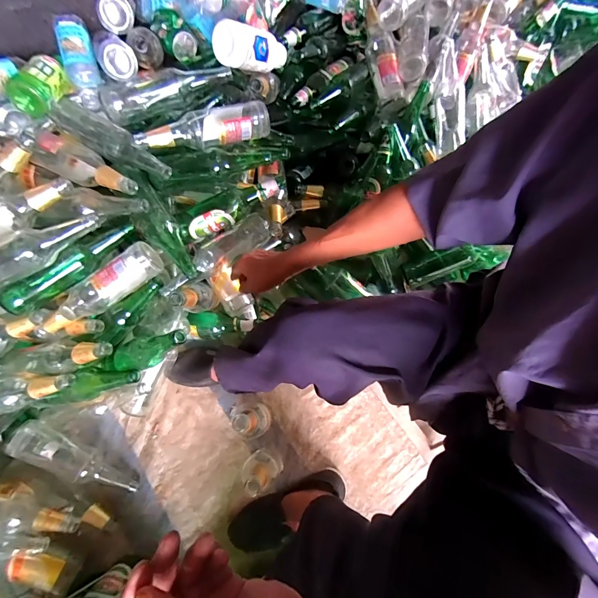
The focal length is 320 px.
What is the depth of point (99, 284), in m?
0.583
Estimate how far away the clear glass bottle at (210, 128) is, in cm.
63.7
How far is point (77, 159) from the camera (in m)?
0.577
